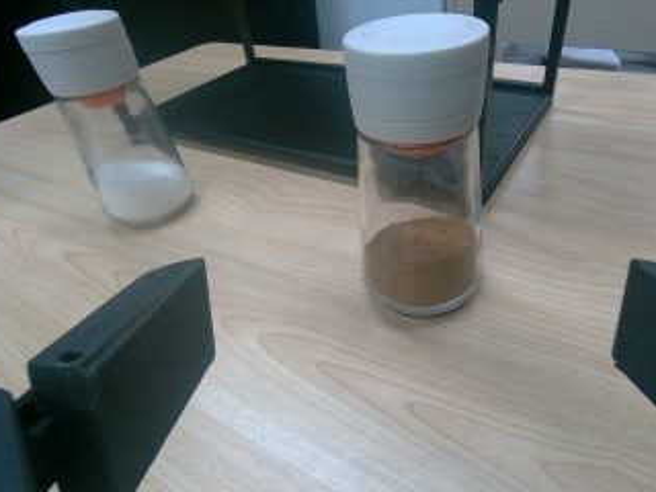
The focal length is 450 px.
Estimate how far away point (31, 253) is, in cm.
28.7
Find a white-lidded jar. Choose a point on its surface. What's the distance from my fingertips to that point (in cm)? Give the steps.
Where the fingertips would meet: pixel (408, 272), depth: about 11.2 cm
White-lidded jar: pixel (74, 46), depth: about 22.1 cm
Forward = object depth - fingertip depth = 22.1 - 11.2 = 10.9 cm
Right of the fingertips: about -15.8 cm
Down from the fingertips: about -10.7 cm
Distance = sqrt(forward^2 + right^2 + down^2) = sqrt(10.9^2 + (-15.8)^2 + (-10.7)^2) = 22.0 cm
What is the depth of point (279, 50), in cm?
63.1
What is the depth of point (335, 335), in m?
0.210
